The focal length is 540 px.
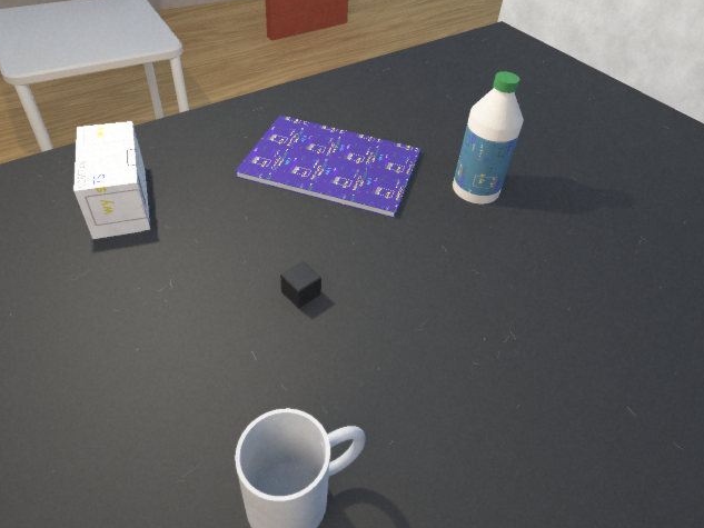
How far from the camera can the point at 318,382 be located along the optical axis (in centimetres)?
55.0

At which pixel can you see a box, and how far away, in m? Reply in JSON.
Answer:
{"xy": [110, 180], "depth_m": 0.623}

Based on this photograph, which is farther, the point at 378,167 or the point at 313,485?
the point at 378,167

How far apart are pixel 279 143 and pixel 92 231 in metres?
0.288

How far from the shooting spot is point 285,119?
852 millimetres

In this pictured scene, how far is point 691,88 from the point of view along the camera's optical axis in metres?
0.944

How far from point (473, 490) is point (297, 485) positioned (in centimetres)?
15.6

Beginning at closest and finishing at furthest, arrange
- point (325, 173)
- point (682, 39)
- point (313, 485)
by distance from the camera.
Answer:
point (313, 485), point (325, 173), point (682, 39)

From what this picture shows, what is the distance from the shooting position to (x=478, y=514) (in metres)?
0.473

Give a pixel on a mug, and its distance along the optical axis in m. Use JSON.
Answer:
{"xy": [288, 468], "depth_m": 0.487}

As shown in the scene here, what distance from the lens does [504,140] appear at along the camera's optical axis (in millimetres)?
679

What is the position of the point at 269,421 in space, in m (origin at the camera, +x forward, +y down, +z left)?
(0.427, 0.122, 0.064)

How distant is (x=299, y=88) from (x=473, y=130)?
1.250ft

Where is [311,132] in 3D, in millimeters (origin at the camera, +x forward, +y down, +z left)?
(832, -205, 62)

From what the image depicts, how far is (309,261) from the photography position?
66.2cm

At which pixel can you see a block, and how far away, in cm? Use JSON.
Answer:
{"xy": [300, 285], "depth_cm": 59.3}

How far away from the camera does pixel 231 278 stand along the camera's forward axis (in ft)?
2.088

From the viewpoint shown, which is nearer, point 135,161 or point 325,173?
point 135,161

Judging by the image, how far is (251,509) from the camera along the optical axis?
16.26 inches

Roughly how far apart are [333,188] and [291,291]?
20.0 centimetres

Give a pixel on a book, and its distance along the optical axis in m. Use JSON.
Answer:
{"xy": [331, 165], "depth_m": 0.779}
